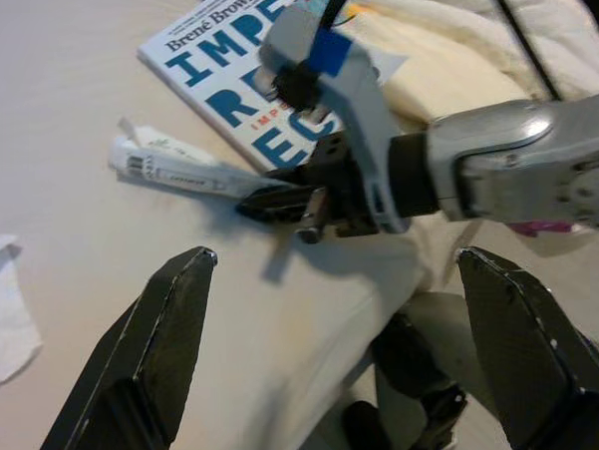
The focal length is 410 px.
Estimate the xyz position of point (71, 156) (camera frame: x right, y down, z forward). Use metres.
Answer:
(-0.152, -0.046, 0.274)

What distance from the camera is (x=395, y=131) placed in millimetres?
220

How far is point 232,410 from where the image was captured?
0.21 meters

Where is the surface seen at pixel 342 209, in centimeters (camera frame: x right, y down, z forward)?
(2.5, -0.9, 23.5)

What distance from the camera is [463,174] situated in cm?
19.7

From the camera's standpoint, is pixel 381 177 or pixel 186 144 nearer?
pixel 381 177

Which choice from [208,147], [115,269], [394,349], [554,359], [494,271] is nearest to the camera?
[554,359]

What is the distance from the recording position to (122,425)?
0.07 metres

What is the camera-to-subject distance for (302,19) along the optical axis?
0.586 ft

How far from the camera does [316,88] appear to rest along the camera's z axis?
0.18 m

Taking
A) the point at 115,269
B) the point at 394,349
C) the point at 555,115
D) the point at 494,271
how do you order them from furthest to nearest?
1. the point at 394,349
2. the point at 115,269
3. the point at 555,115
4. the point at 494,271

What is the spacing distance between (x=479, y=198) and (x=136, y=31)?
0.36 metres

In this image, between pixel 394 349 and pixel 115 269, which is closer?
pixel 115 269

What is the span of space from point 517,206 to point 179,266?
0.550 ft

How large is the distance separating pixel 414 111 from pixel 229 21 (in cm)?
18.5

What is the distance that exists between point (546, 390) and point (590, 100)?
0.518 feet

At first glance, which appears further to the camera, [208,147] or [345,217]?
[208,147]

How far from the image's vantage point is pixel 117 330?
76 millimetres

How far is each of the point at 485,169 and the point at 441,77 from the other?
0.766 feet

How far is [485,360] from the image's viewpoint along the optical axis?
0.09 meters

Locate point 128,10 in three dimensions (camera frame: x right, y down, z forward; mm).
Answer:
(-174, -218, 415)

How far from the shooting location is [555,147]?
0.563ft

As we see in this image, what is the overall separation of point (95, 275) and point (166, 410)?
0.18 meters
